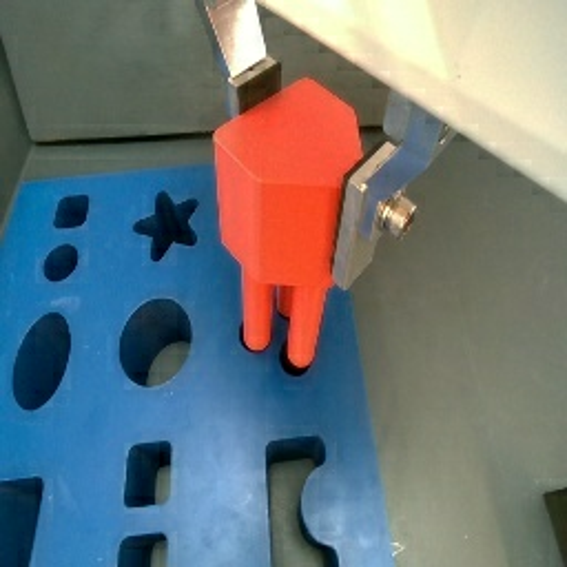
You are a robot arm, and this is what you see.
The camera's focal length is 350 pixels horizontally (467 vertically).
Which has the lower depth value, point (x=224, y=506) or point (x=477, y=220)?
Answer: point (x=224, y=506)
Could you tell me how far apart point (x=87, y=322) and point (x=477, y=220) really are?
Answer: ~310 mm
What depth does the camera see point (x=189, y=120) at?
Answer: ~340 mm
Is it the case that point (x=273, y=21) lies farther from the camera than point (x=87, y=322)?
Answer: yes
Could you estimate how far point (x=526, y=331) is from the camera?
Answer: ~258 mm
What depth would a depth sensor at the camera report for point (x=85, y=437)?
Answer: ~183 mm
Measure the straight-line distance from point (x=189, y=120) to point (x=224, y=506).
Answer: ~272 mm
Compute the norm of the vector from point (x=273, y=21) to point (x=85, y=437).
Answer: ~295 mm
